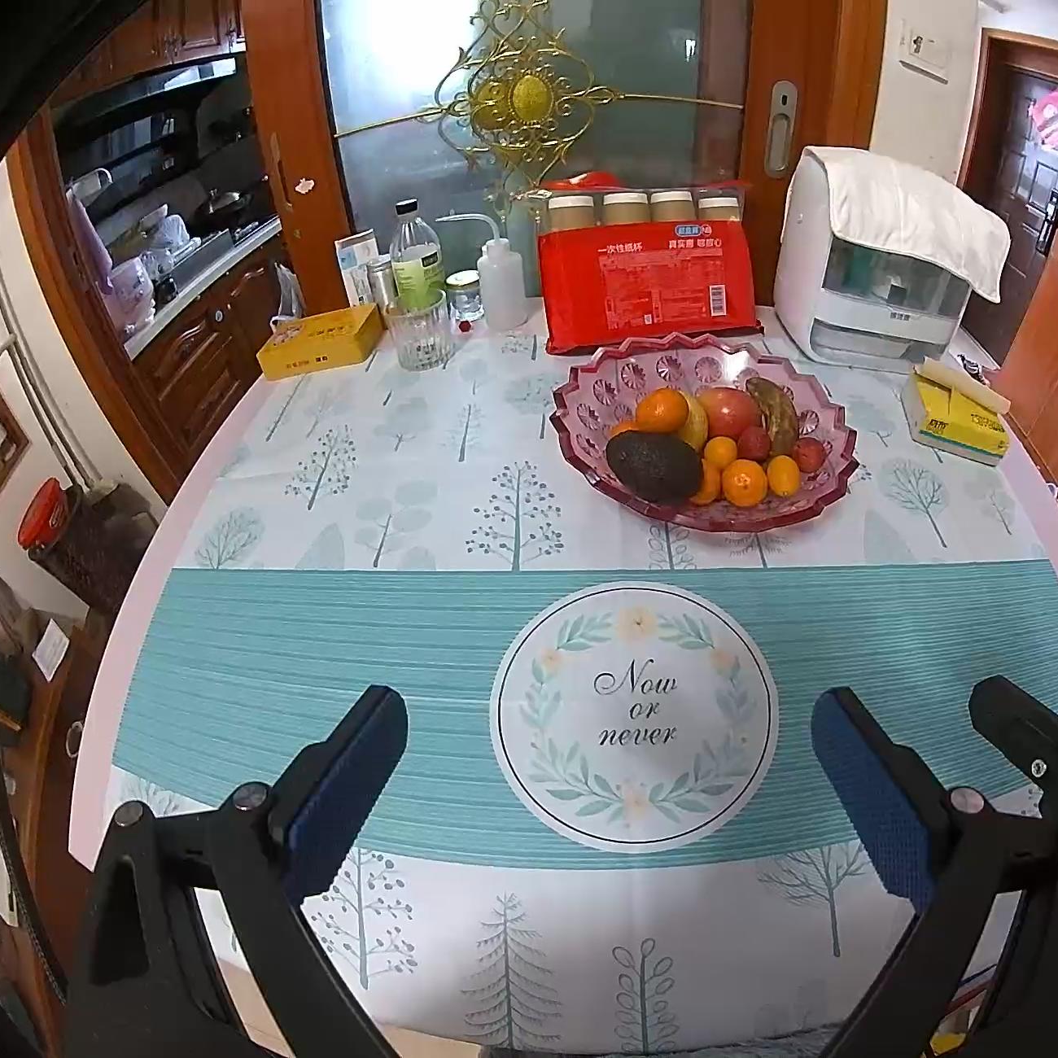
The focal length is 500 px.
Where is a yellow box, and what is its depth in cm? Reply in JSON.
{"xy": [332, 339], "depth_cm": 57.4}
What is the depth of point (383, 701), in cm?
10.0
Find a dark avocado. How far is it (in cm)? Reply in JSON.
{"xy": [657, 468], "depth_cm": 37.0}
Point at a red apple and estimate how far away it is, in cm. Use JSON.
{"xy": [730, 409], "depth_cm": 43.8}
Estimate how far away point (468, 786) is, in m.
0.300
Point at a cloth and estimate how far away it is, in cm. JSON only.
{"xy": [884, 203], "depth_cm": 39.8}
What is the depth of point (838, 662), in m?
0.353
